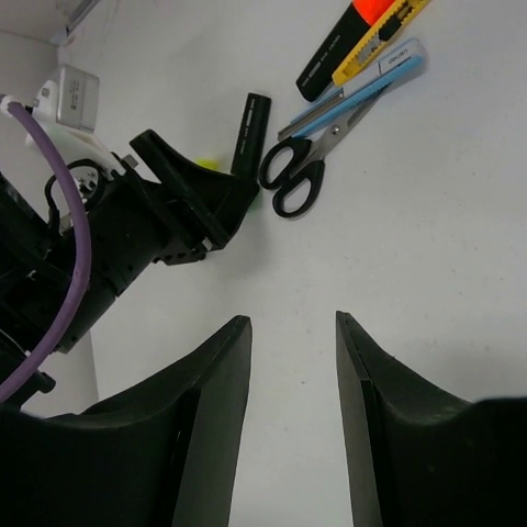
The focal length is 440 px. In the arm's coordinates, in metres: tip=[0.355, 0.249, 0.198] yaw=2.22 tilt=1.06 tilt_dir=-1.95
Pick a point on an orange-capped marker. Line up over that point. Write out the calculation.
Orange-capped marker: at (345, 45)
Going straight down, the gripper lands at: (483, 287)
Gap right in the image ≈ -0.088 m
Gap up in the image ≈ 0.172 m
Image right, in the arm's axes = (cos(yaw), sin(yaw)) = (cos(2.22), sin(2.22)) = (-0.605, 0.797)
Image up, in the arm's axes = (-sin(yaw), cos(yaw)) = (-0.797, -0.605)
Move = gap right * image right + gap up * image up = -0.088 * (-0.605, 0.797) + 0.172 * (-0.797, -0.605) = (-0.084, -0.174) m
New position = tip + move = (0.355, 0.249) + (-0.084, -0.174) = (0.271, 0.075) m
Length of the move = sqrt((-0.084)^2 + (-0.174)^2) = 0.193 m
Lined up to begin with (within 0.02 m)? 0.193 >= 0.02, so no
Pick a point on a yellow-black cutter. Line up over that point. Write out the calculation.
Yellow-black cutter: at (383, 26)
Going straight down, the gripper lands at: (483, 287)
Gap right in the image ≈ -0.058 m
Gap up in the image ≈ 0.176 m
Image right, in the arm's axes = (cos(yaw), sin(yaw)) = (cos(2.22), sin(2.22)) = (-0.605, 0.797)
Image up, in the arm's axes = (-sin(yaw), cos(yaw)) = (-0.797, -0.605)
Move = gap right * image right + gap up * image up = -0.058 * (-0.605, 0.797) + 0.176 * (-0.797, -0.605) = (-0.105, -0.153) m
New position = tip + move = (0.355, 0.249) + (-0.105, -0.153) = (0.250, 0.096) m
Length of the move = sqrt((-0.105)^2 + (-0.153)^2) = 0.186 m
Lined up to begin with (within 0.02 m)? 0.186 >= 0.02, so no
